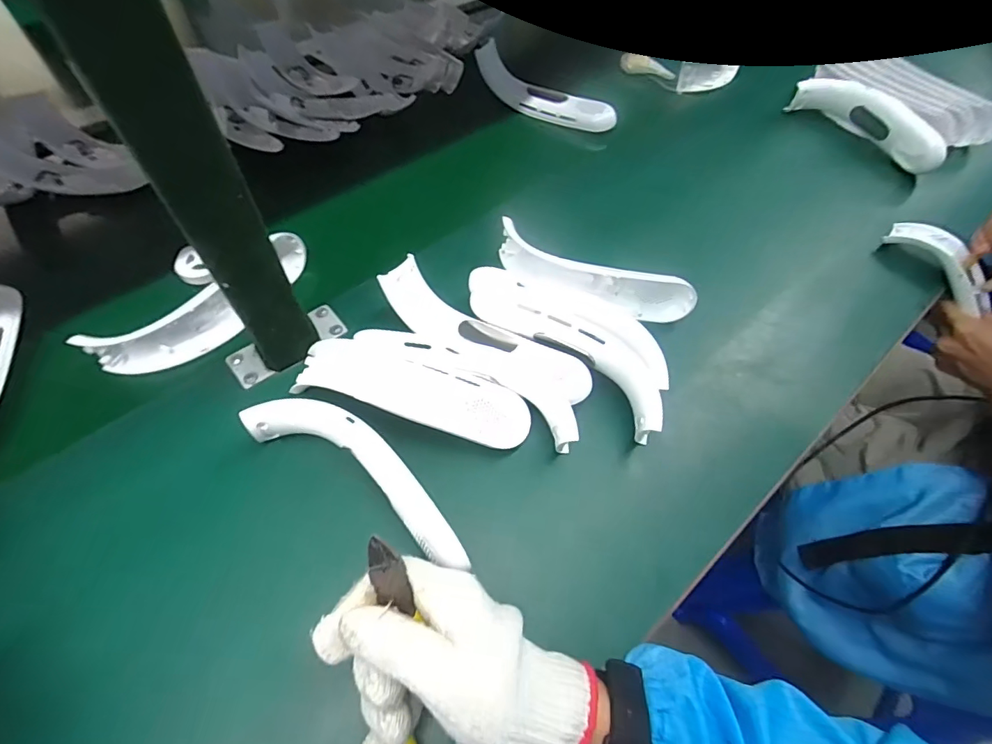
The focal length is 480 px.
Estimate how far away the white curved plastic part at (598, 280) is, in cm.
47.2
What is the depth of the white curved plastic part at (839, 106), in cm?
64.2
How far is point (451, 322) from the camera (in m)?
0.40
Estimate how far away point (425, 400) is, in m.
0.38
